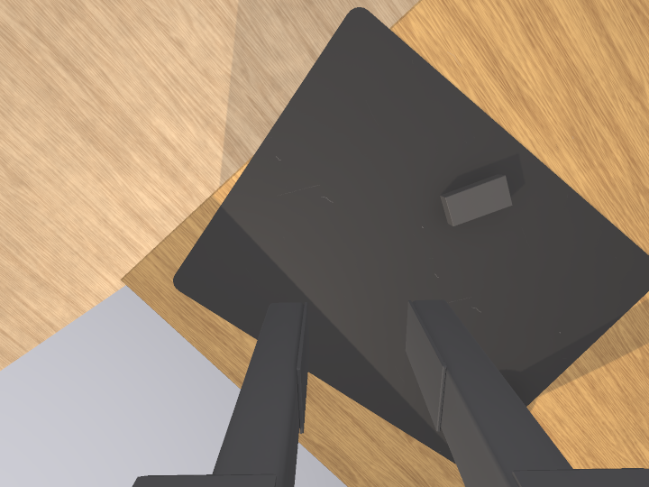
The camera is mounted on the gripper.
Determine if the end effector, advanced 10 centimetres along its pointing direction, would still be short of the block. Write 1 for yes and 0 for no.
1
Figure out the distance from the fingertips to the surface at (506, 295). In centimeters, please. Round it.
35
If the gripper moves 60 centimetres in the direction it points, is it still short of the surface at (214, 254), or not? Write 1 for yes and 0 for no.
0
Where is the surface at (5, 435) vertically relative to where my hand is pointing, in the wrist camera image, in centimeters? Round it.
down 22
